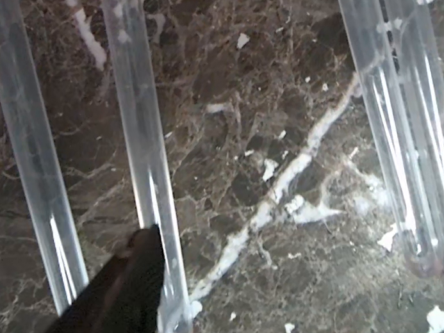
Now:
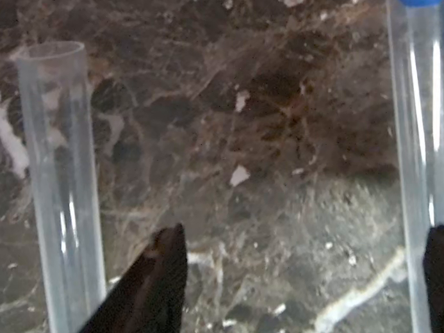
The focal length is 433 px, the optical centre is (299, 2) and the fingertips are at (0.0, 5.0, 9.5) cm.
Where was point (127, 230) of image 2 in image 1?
[173, 95]
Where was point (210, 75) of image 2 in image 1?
out of view
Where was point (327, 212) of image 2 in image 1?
[303, 55]
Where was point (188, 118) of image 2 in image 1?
[205, 6]
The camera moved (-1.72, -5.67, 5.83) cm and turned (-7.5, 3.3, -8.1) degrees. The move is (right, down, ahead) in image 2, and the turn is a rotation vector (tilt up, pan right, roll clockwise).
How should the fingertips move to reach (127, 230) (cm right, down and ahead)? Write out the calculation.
Match in image 1: (173, 95)
Lens distortion: small
Corrected for the turn = (173, 95) rotated by (7.5, -3.3, 8.1) degrees = (140, 18)
Shift in y = 18 - 230 = -212 px
Pixels from centre = 18 - 2 = 16 px
Depth = (focal length * move down - pixels from centre * move ahead) / shift = (433 * (-5.67) - 16 * 5.83) / (-212) = (-2455.11 - 93.28) / (-212) = -2548.39 / (-212) = 12.0 cm
Right of the camera: about -4.8 cm
Down from the camera: about 5.9 cm
Offset = (right, down, depth) - fingertips = (-4.8, 5.9, 12.0) - (0.0, 5.0, 9.5) = (-4.8, 0.9, 2.5) cm
Is that point where the fingertips would close? no
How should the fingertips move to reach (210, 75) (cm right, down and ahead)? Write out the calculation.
Match in image 1: out of view, so can't triangulate
Depth: about 11.3 cm
Right of the camera = (x - centre x) * depth / focal length = (210 - 299) * 11.3 / 433 = -2.3 cm
Down from the camera = (y - centre y) * depth / focal length = (75 - 2) * 11.3 / 433 = 1.9 cm
Offset = (right, down, depth) - fingertips = (-2.3, 1.9, 11.3) - (0.0, 5.0, 9.5) = (-2.3, -3.1, 1.8) cm
Is that point where the fingertips would close? no
